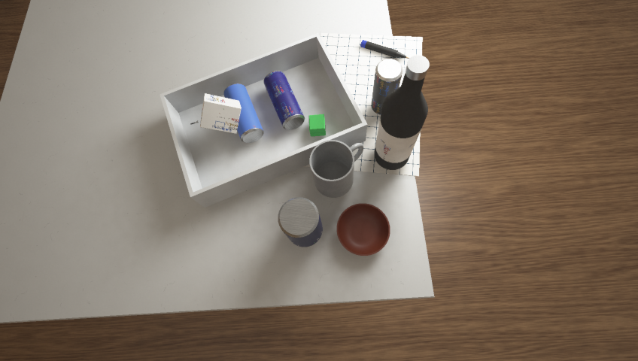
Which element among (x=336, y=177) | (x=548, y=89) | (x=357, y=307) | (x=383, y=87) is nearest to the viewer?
(x=383, y=87)

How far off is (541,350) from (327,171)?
1.091 m

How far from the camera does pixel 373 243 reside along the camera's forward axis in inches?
27.46

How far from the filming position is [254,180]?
73.1 centimetres

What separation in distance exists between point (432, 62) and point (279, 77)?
1136mm

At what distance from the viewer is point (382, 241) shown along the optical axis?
27.01 inches

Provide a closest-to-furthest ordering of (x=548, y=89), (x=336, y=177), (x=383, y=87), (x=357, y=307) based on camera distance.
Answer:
(x=383, y=87) < (x=336, y=177) < (x=357, y=307) < (x=548, y=89)

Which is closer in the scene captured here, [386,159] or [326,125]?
[386,159]

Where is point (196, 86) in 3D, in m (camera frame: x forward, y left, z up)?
(0.786, 0.274, 0.210)

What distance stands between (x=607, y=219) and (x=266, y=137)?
54.86 inches

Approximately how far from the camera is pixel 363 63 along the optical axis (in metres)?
0.851

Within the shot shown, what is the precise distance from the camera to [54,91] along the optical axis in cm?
89.3

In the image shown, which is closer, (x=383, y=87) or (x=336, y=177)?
(x=383, y=87)

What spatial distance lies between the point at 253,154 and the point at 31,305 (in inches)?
21.28

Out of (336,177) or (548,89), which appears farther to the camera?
(548,89)

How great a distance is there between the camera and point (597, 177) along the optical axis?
56.23 inches

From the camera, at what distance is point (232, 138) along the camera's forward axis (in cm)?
80.4

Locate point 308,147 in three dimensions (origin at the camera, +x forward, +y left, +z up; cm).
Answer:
(70.2, 2.0, 6.6)

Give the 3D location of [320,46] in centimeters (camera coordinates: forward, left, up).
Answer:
(79.2, -0.4, 30.4)

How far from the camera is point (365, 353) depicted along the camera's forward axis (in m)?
1.270

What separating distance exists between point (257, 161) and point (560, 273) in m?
1.236

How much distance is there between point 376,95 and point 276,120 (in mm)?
235

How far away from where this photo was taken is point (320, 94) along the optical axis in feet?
2.712
